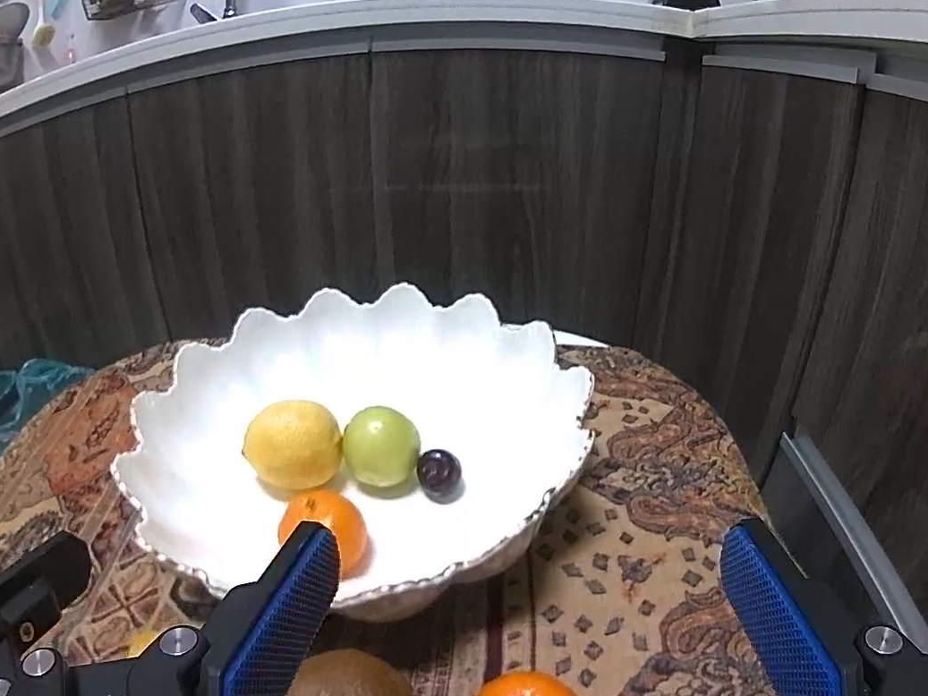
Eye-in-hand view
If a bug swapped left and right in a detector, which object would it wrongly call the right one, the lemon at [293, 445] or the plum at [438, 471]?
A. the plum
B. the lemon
B.
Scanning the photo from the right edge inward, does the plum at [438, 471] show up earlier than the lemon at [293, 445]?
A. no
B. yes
B.
